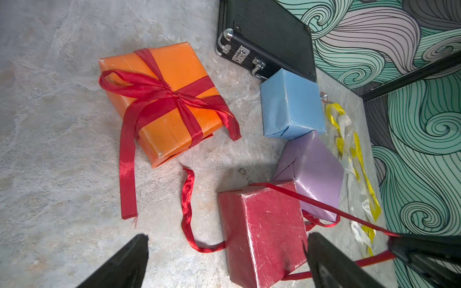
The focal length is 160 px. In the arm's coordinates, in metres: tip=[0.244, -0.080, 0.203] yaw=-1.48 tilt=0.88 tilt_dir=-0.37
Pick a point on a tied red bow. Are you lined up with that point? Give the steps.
Tied red bow: at (157, 99)
Where the gripper would land, going straight down: (169, 213)
Offset right in the picture ≈ -0.042 m
Offset up in the picture ≈ 0.139 m
Picture right, in the arm's axes = (cos(yaw), sin(yaw)) = (cos(-1.48), sin(-1.48)) = (0.091, -0.996)
Picture up, in the arm's axes = (-sin(yaw), cos(yaw)) = (0.996, 0.091)
Move = offset right * picture right + offset up * picture up = -0.042 * (0.091, -0.996) + 0.139 * (0.996, 0.091) = (0.135, 0.054) m
New position = tip + move = (0.244, -0.080) + (0.135, 0.054) = (0.379, -0.026) m
Distance to move = sqrt(0.135^2 + 0.054^2) = 0.145 m
Lined up (within 0.02 m)? 0.145 >= 0.02, so no
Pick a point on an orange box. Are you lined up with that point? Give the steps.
Orange box: at (165, 139)
Where the gripper would land, going straight down: (169, 213)
Offset right in the picture ≈ -0.026 m
Offset up in the picture ≈ 0.091 m
Picture right, in the arm's axes = (cos(yaw), sin(yaw)) = (cos(-1.48), sin(-1.48)) = (0.091, -0.996)
Picture up, in the arm's axes = (-sin(yaw), cos(yaw)) = (0.996, 0.091)
Move = offset right * picture right + offset up * picture up = -0.026 * (0.091, -0.996) + 0.091 * (0.996, 0.091) = (0.088, 0.034) m
New position = tip + move = (0.244, -0.080) + (0.088, 0.034) = (0.332, -0.046) m
Distance to move = sqrt(0.088^2 + 0.034^2) = 0.094 m
Lined up (within 0.02 m)? 0.094 >= 0.02, so no
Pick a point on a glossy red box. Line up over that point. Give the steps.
Glossy red box: at (261, 216)
Where the gripper would land, going straight down: (169, 213)
Offset right in the picture ≈ 0.128 m
Offset up in the picture ≈ -0.005 m
Picture right, in the arm's axes = (cos(yaw), sin(yaw)) = (cos(-1.48), sin(-1.48)) = (0.091, -0.996)
Picture up, in the arm's axes = (-sin(yaw), cos(yaw)) = (0.996, 0.091)
Move = offset right * picture right + offset up * picture up = 0.128 * (0.091, -0.996) + (-0.005) * (0.996, 0.091) = (0.007, -0.128) m
New position = tip + move = (0.244, -0.080) + (0.007, -0.128) = (0.251, -0.208) m
Distance to move = sqrt(0.007^2 + (-0.128)^2) = 0.128 m
Lined up before moving (within 0.02 m)? 0.128 >= 0.02, so no
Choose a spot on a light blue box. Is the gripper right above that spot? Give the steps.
Light blue box: at (290, 94)
Where the gripper would land, going straight down: (169, 213)
Offset right in the picture ≈ 0.223 m
Offset up in the picture ≈ 0.228 m
Picture right, in the arm's axes = (cos(yaw), sin(yaw)) = (cos(-1.48), sin(-1.48)) = (0.091, -0.996)
Picture up, in the arm's axes = (-sin(yaw), cos(yaw)) = (0.996, 0.091)
Move = offset right * picture right + offset up * picture up = 0.223 * (0.091, -0.996) + 0.228 * (0.996, 0.091) = (0.247, -0.201) m
New position = tip + move = (0.244, -0.080) + (0.247, -0.201) = (0.491, -0.281) m
Distance to move = sqrt(0.247^2 + (-0.201)^2) = 0.318 m
Lined up (within 0.02 m)? 0.318 >= 0.02, so no
